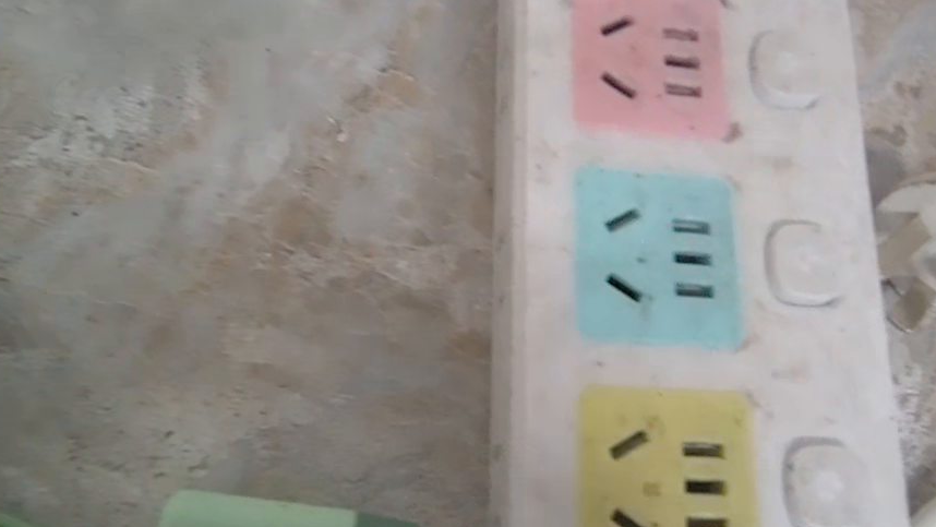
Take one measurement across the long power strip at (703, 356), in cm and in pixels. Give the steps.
Actual span: about 8.0 cm
Edges: (494, 354), (887, 359)
Apparent span = sqrt((887 - 494)^2 + (359 - 354)^2) = 393 px
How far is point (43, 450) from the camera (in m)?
0.149
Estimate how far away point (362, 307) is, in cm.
16.6
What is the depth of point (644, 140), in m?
0.152
